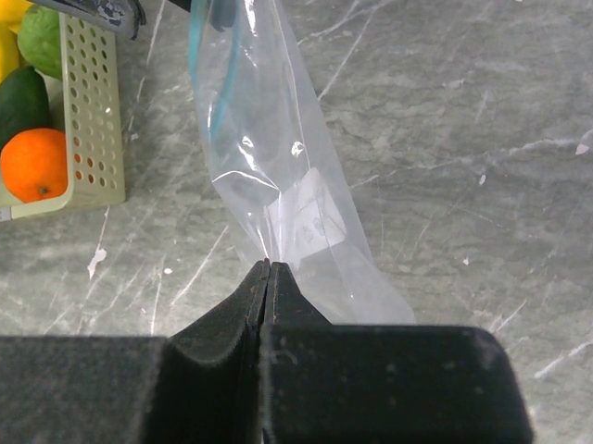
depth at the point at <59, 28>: 33.5 cm
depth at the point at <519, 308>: 31.3 cm
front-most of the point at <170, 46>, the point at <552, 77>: the point at <552, 77>
